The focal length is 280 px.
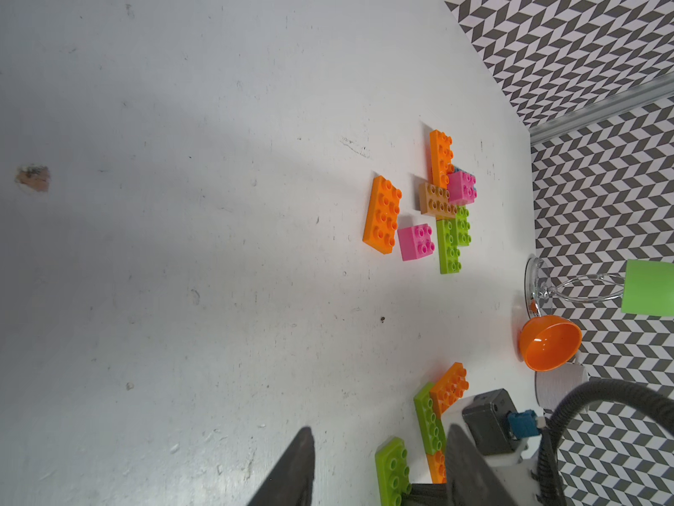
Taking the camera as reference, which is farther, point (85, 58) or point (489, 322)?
point (489, 322)

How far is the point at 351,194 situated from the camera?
261mm

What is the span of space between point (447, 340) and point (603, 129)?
0.69m

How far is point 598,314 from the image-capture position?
600 millimetres

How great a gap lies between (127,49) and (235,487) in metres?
0.23

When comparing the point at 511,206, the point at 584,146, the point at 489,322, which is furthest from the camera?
the point at 584,146

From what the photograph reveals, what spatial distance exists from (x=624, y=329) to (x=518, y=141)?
460mm

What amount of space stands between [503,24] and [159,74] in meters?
0.55

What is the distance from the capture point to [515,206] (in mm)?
563

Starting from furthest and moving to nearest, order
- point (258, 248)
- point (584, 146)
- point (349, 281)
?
point (584, 146)
point (349, 281)
point (258, 248)

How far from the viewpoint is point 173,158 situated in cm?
17.4

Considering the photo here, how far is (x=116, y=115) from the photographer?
0.16m

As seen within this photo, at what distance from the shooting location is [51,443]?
129mm

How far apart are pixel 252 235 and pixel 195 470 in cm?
13.0

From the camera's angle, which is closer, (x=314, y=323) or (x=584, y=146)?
(x=314, y=323)

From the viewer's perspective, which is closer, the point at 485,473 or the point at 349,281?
the point at 485,473

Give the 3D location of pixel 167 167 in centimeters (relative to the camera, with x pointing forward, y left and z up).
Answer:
(17.1, 9.2, 4.3)

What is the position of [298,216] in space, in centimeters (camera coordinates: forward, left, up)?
(22.2, 2.7, 2.5)

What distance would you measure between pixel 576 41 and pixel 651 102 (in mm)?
271

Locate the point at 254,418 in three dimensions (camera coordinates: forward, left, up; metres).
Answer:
(0.182, 0.052, -0.100)

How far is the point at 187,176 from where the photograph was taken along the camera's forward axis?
17.7 centimetres

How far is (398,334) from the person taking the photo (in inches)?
11.09

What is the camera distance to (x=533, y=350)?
49.7 centimetres
